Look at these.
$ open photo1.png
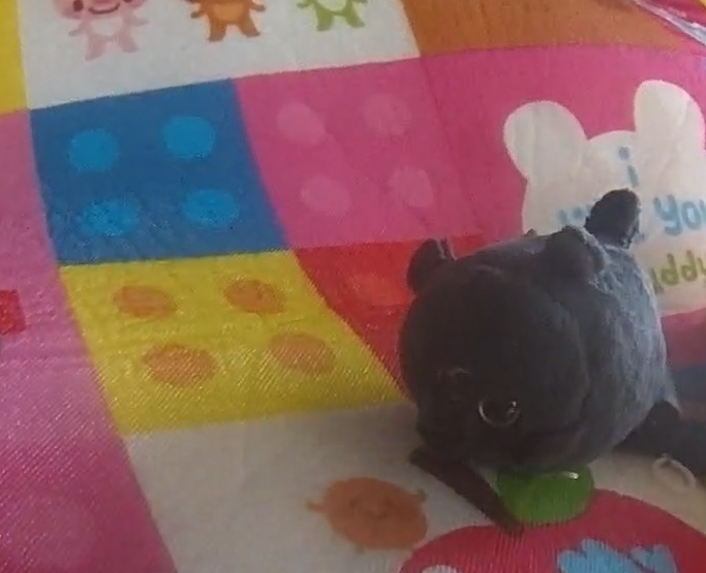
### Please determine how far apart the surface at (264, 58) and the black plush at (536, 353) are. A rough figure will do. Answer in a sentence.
As the crow flies, the surface at (264, 58) to the black plush at (536, 353) is 23 centimetres.

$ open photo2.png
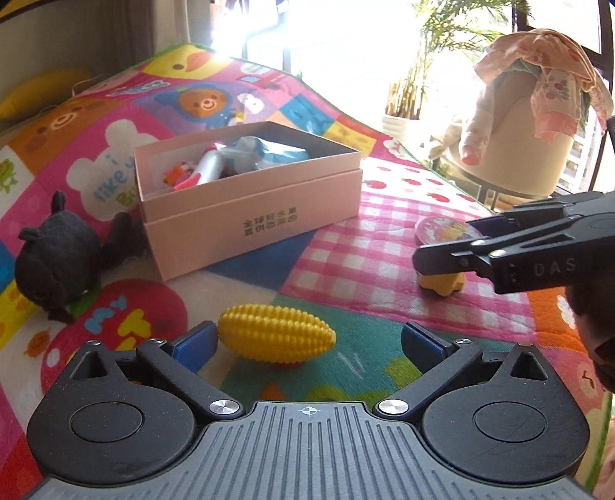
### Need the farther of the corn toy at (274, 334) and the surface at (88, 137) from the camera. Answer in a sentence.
As for the corn toy at (274, 334) and the surface at (88, 137), the farther away is the surface at (88, 137).

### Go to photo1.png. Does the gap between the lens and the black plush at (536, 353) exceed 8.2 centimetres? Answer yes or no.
yes

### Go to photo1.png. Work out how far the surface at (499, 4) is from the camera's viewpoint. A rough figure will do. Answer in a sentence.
The surface at (499, 4) lies at roughly 42 centimetres from the camera.

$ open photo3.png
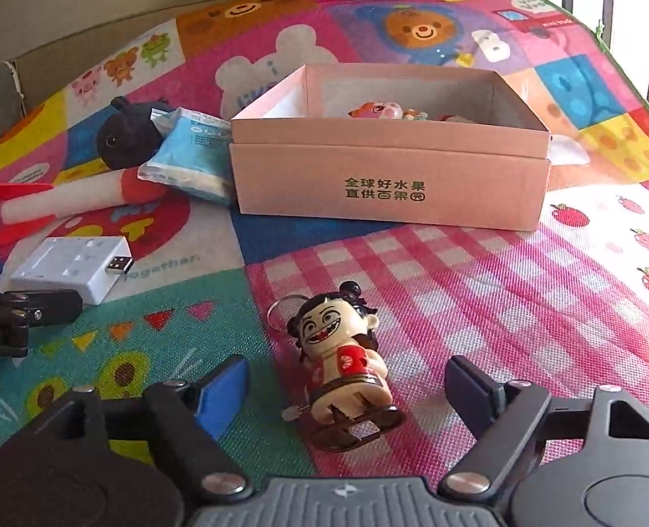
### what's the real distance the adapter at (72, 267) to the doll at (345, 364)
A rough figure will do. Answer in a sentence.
The segment joining the adapter at (72, 267) and the doll at (345, 364) has a length of 19 centimetres.

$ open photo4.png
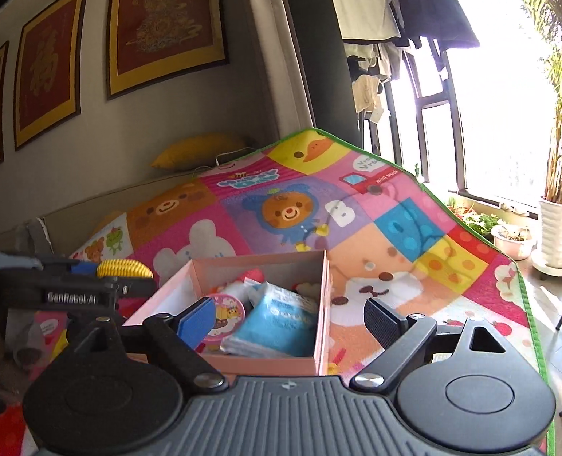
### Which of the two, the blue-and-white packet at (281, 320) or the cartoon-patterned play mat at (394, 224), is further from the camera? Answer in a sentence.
Measured from the camera, the farther of the blue-and-white packet at (281, 320) and the cartoon-patterned play mat at (394, 224) is the cartoon-patterned play mat.

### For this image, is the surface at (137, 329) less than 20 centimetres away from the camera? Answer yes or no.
yes

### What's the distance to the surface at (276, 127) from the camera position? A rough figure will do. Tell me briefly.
The surface at (276, 127) sits 73 centimetres from the camera.

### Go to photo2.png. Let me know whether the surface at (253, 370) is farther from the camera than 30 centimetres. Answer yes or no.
no

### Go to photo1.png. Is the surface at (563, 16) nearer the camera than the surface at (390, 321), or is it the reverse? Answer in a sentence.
Of the two, the surface at (563, 16) and the surface at (390, 321), the one nearest the camera is the surface at (390, 321).

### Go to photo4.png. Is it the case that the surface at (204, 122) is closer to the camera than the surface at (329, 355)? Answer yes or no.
no

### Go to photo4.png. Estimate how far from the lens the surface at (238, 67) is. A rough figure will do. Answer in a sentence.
Looking through the camera, the surface at (238, 67) is about 117 centimetres away.

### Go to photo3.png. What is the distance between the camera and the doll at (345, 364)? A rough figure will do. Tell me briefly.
The doll at (345, 364) sits 13 centimetres from the camera.

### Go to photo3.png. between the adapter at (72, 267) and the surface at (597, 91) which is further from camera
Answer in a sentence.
Between the adapter at (72, 267) and the surface at (597, 91), the object deeper in the scene is the surface at (597, 91).

